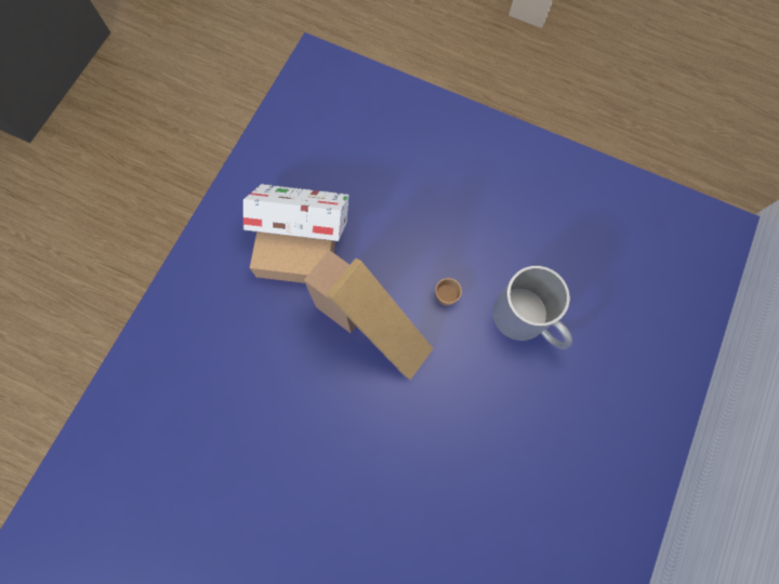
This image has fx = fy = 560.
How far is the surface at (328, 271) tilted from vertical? about 90°
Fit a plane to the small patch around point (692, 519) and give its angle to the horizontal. about 90°
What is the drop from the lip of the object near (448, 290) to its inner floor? about 2.0 cm
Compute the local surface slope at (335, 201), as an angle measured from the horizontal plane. about 49°
